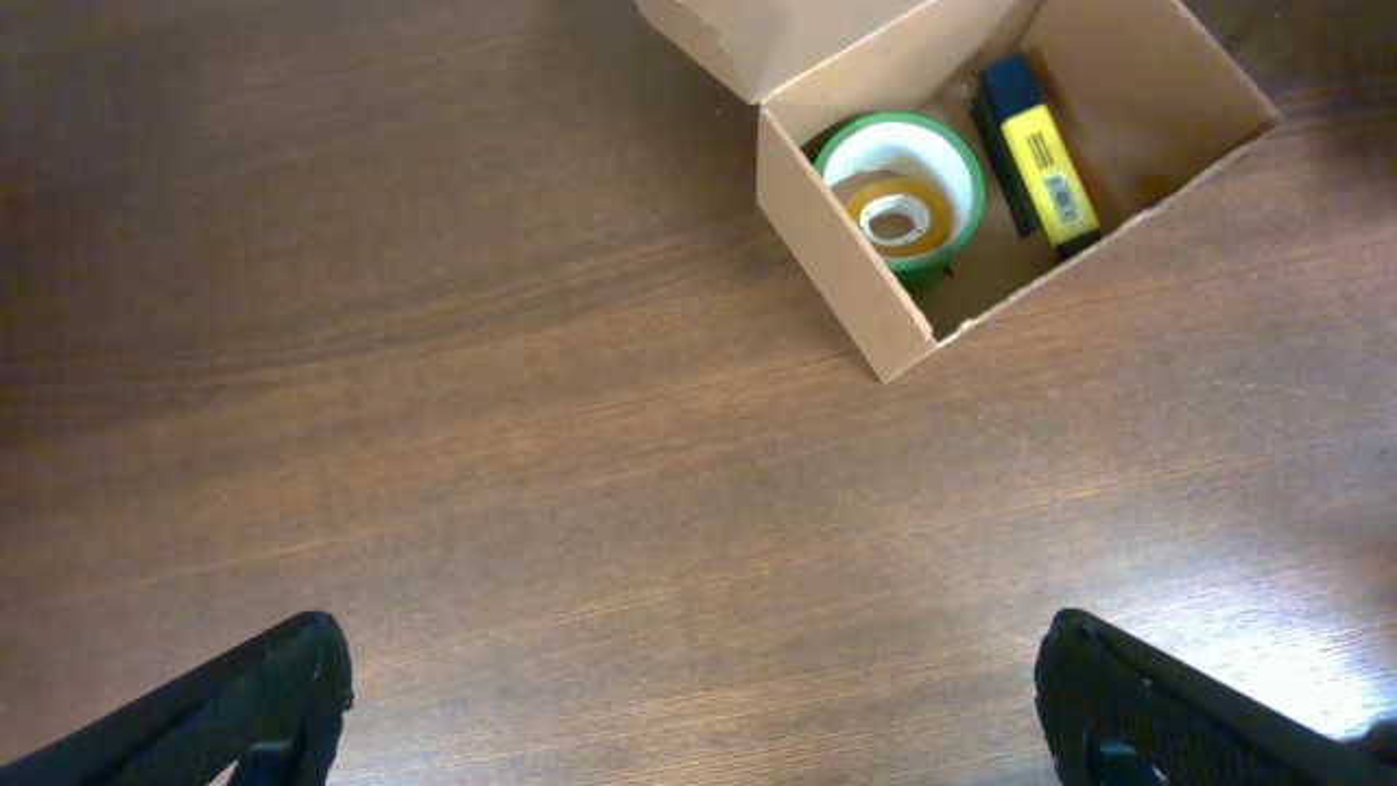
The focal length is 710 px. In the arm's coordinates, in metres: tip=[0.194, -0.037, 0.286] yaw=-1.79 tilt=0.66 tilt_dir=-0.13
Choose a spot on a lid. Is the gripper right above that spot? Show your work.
Lid: at (758, 42)
Where the gripper would land: (734, 564)
Error right in the image ≈ 0.013 m
Error up in the image ≈ 0.245 m
Image right, in the arm's axes = (cos(yaw), sin(yaw)) = (cos(-1.79), sin(-1.79)) = (-0.217, -0.976)
Image up, in the arm's axes = (-sin(yaw), cos(yaw)) = (0.976, -0.217)
Move = error right × image right + error up × image up = 0.013 × (-0.217, -0.976) + 0.245 × (0.976, -0.217) = (0.236, -0.066) m
Goal = tip + move = (0.194, -0.037) + (0.236, -0.066) = (0.430, -0.103) m
Length of the move = √(0.236² + (-0.066)²) = 0.245 m
Lined up (within 0.02 m)? 0.245 ≥ 0.02, so no
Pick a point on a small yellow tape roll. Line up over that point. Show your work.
Small yellow tape roll: at (904, 197)
Where the gripper would land: (734, 564)
Error right in the image ≈ 0.098 m
Error up in the image ≈ 0.206 m
Image right, in the arm's axes = (cos(yaw), sin(yaw)) = (cos(-1.79), sin(-1.79)) = (-0.217, -0.976)
Image up, in the arm's axes = (-sin(yaw), cos(yaw)) = (0.976, -0.217)
Move = error right × image right + error up × image up = 0.098 × (-0.217, -0.976) + 0.206 × (0.976, -0.217) = (0.180, -0.140) m
Goal = tip + move = (0.194, -0.037) + (0.180, -0.140) = (0.374, -0.177) m
Length of the move = √(0.180² + (-0.140)²) = 0.228 m
Already lined up (within 0.02 m)? 0.228 ≥ 0.02, so no
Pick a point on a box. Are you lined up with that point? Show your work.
Box: at (1162, 110)
Where the gripper would land: (734, 564)
Error right in the image ≈ 0.227 m
Error up in the image ≈ 0.238 m
Image right, in the arm's axes = (cos(yaw), sin(yaw)) = (cos(-1.79), sin(-1.79)) = (-0.217, -0.976)
Image up, in the arm's axes = (-sin(yaw), cos(yaw)) = (0.976, -0.217)
Move = error right × image right + error up × image up = 0.227 × (-0.217, -0.976) + 0.238 × (0.976, -0.217) = (0.183, -0.273) m
Goal = tip + move = (0.194, -0.037) + (0.183, -0.273) = (0.377, -0.310) m
Length of the move = √(0.183² + (-0.273)²) = 0.329 m
Lined up (within 0.02 m)? 0.329 ≥ 0.02, so no
